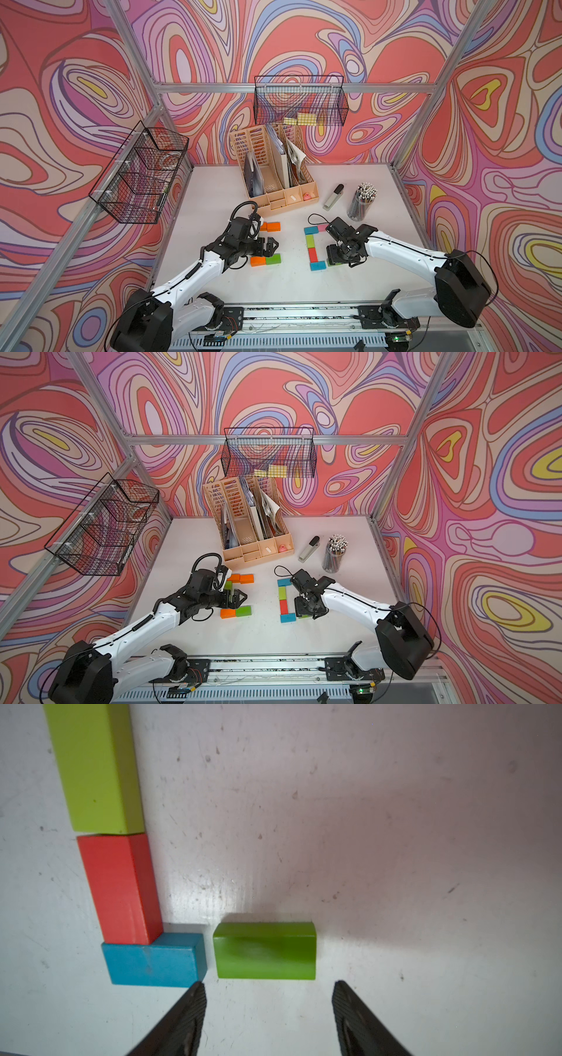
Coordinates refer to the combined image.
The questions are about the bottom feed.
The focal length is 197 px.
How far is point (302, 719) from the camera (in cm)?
9.3
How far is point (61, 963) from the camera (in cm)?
14.5
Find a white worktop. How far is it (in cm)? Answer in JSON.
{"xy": [395, 825], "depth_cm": 10.5}
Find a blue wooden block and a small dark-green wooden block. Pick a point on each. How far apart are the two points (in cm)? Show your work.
Blue wooden block: at (151, 963), depth ≈ 12.4 cm
Small dark-green wooden block: at (264, 950), depth ≈ 11.4 cm
Difference in the image plane ≈ 7.2 cm
Depth difference = 12.4 − 11.4 = 1.0 cm
Total distance = √(difference in the image plane² + depth difference²) = √(7.2² + 1.0²) = 7.3 cm
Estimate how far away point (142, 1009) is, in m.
0.15
